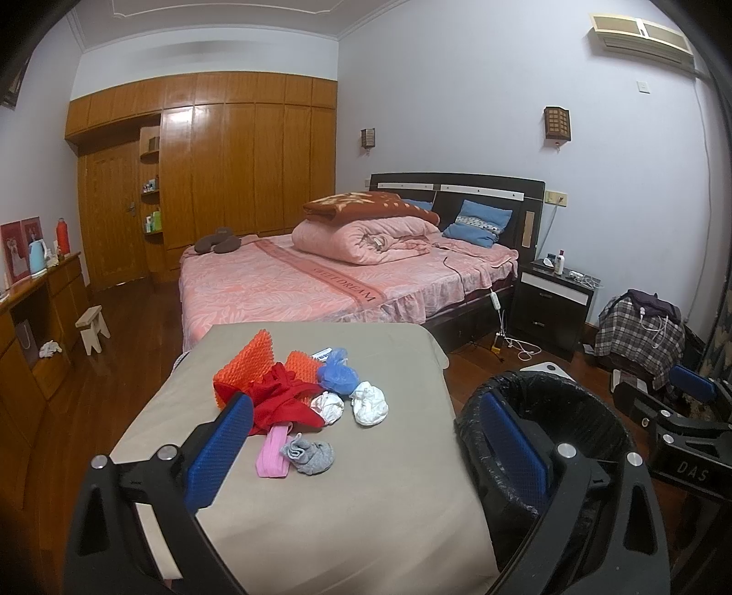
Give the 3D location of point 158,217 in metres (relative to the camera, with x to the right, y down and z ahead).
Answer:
(-2.369, -1.073, 2.424)

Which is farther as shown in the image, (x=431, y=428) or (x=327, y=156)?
(x=327, y=156)

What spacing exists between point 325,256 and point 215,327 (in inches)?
35.56

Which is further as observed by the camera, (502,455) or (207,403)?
(207,403)

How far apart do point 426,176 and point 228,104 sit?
2432 millimetres

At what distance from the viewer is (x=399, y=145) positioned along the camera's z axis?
8.155ft

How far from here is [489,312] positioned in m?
1.558

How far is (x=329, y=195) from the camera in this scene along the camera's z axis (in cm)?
356.1

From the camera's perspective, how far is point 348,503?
27.9 centimetres

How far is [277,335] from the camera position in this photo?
2.118 feet

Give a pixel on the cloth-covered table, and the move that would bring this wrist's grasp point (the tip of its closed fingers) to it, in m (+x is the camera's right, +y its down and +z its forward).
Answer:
[366,526], offset (0.001, 0.208, 0.119)

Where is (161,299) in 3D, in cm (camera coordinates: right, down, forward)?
(-203.0, -12.4, 225.0)

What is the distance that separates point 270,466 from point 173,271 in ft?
10.665

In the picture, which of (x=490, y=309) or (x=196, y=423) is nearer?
(x=196, y=423)

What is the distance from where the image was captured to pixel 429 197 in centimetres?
229.6

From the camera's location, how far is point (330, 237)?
4.504ft

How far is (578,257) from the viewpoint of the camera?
56.84 inches

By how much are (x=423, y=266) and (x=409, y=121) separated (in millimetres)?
1850
